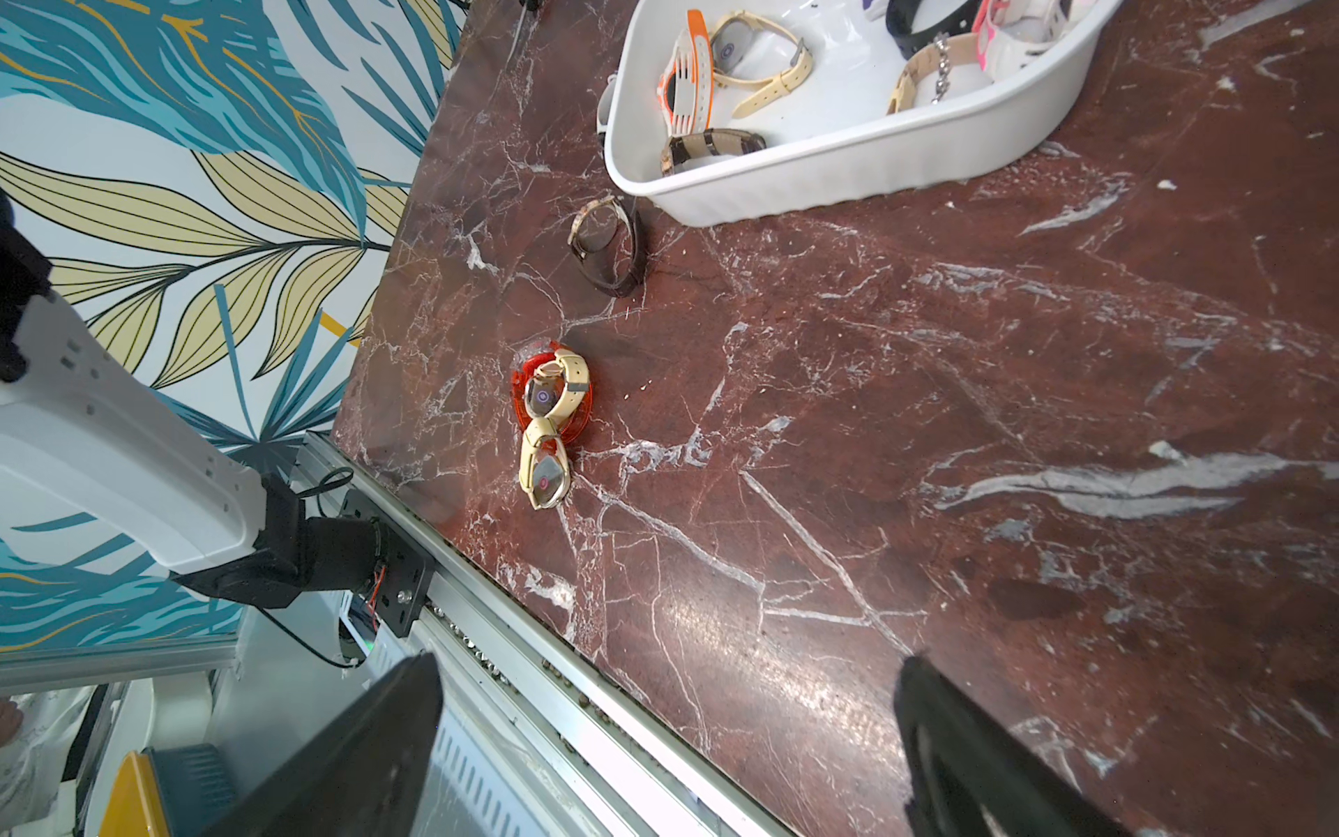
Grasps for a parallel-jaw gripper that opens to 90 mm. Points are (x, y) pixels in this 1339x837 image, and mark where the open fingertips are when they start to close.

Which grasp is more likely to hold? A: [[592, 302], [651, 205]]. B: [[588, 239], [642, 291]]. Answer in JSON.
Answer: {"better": "B", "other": "blocked"}

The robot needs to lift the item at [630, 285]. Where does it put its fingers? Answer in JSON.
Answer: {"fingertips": [[625, 197], [626, 308]]}

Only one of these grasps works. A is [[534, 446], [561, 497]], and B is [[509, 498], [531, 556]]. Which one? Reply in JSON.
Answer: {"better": "A", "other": "misses"}

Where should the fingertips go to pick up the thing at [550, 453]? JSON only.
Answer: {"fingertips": [[554, 400], [573, 492]]}

